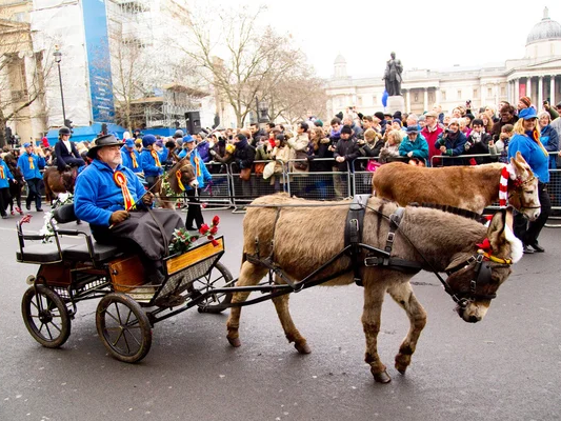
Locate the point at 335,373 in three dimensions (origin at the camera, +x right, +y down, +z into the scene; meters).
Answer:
(0.49, 1.46, 4.27)

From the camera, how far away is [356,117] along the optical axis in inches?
730

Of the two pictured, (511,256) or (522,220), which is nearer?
(511,256)

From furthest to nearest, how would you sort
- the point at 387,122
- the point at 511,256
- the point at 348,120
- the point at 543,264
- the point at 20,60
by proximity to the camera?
1. the point at 20,60
2. the point at 387,122
3. the point at 348,120
4. the point at 543,264
5. the point at 511,256

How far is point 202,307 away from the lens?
495cm

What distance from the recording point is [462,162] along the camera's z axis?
10593 millimetres

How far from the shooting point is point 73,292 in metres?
5.42

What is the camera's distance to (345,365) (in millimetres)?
4383

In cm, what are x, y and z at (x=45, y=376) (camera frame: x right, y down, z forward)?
(-223, 158, 459)

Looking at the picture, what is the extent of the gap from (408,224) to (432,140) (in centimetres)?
744

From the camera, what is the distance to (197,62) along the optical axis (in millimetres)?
42881

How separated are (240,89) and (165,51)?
11.2m

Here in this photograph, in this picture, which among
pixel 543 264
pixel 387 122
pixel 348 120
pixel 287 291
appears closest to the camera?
pixel 287 291

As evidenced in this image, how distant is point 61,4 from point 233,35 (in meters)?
19.0

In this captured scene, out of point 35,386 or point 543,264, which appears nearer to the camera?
point 35,386

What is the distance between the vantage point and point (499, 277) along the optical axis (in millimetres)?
3406

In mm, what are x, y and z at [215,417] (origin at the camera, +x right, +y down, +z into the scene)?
(-503, 1598, 3687)

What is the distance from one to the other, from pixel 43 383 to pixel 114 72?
47.7 meters

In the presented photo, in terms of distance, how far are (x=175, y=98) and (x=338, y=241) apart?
50808 millimetres

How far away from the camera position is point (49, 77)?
42.0m

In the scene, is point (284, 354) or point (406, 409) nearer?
point (406, 409)

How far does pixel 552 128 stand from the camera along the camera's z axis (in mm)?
9844

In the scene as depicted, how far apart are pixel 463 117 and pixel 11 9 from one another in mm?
58971
